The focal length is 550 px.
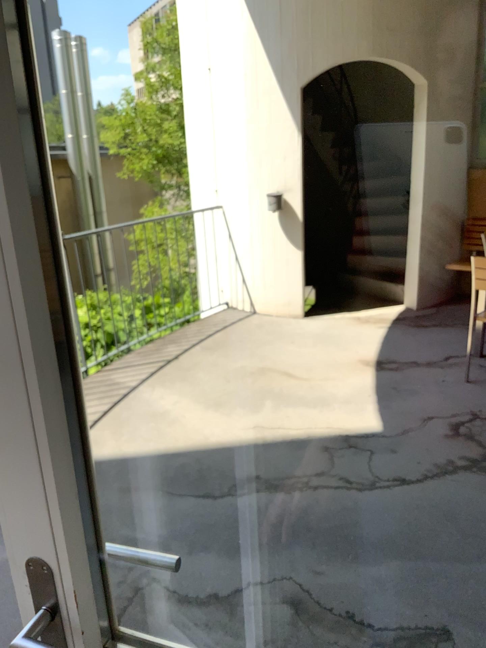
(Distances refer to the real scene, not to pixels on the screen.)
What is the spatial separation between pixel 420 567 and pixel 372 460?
322 mm

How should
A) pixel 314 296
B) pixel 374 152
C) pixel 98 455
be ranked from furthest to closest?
pixel 314 296 > pixel 98 455 > pixel 374 152

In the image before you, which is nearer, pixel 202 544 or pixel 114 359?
pixel 114 359

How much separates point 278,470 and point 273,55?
1534 mm

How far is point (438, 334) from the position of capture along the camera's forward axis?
1089 millimetres

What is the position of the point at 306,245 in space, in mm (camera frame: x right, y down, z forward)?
(270, -300, 2289)

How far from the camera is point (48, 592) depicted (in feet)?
2.13

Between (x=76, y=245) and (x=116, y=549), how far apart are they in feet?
2.72

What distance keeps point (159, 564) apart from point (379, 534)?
2.01ft

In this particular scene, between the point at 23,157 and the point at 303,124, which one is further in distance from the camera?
the point at 303,124

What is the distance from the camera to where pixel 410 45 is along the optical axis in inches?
58.4

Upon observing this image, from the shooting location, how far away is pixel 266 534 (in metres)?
2.13

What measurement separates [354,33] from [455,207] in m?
1.70

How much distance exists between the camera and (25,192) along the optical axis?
0.59m

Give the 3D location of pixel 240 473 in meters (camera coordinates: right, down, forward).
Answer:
(0.00, 0.50, 1.73)

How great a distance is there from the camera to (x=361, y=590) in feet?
4.44

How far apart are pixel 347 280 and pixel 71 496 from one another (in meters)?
0.78

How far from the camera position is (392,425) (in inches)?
43.6

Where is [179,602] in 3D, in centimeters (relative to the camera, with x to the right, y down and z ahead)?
(-22, 99, 190)

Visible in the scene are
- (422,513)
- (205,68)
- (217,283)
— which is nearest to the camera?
(205,68)

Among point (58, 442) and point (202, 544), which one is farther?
point (202, 544)

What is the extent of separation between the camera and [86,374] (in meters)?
1.46

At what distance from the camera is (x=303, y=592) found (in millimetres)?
1870
